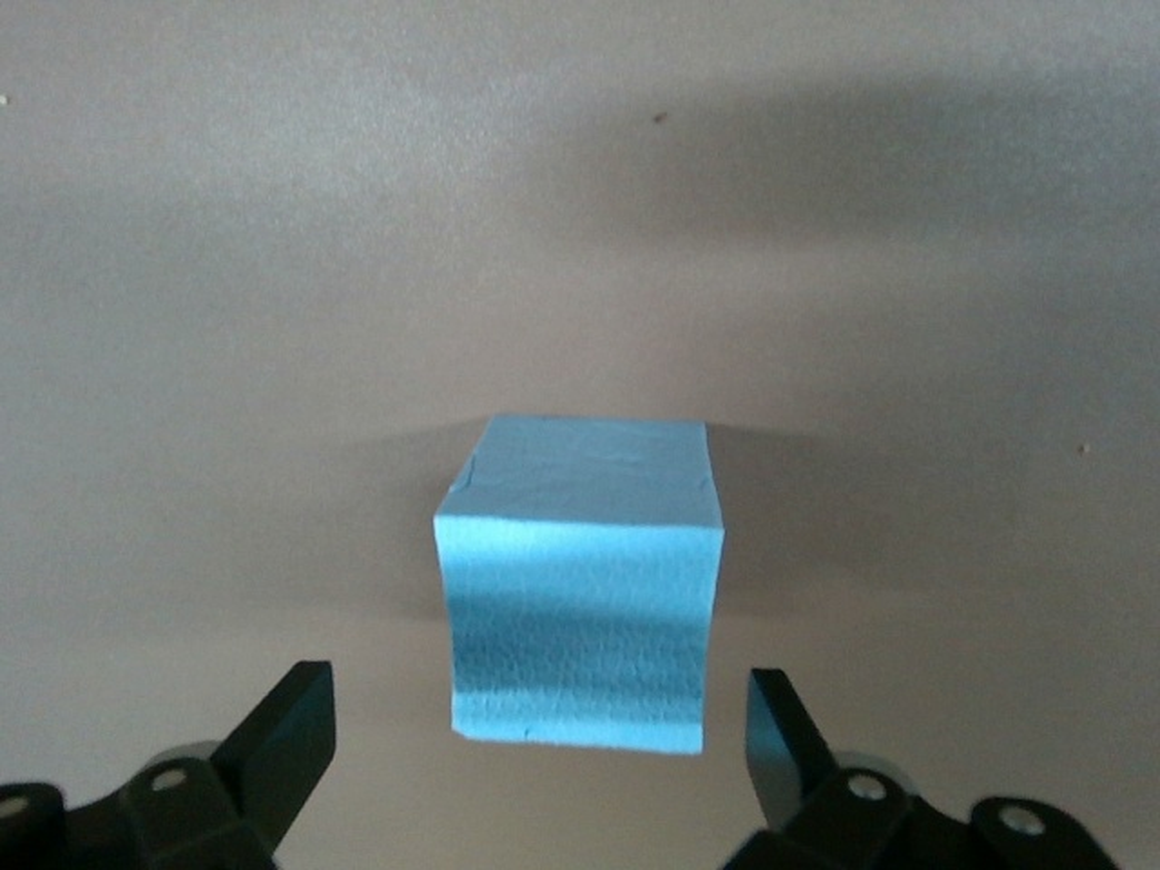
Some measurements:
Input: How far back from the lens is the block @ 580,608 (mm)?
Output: Roughly 141 millimeters from the viewpoint.
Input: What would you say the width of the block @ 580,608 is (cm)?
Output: 5.4 centimeters
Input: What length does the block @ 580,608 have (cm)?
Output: Estimated 7.9 centimeters.
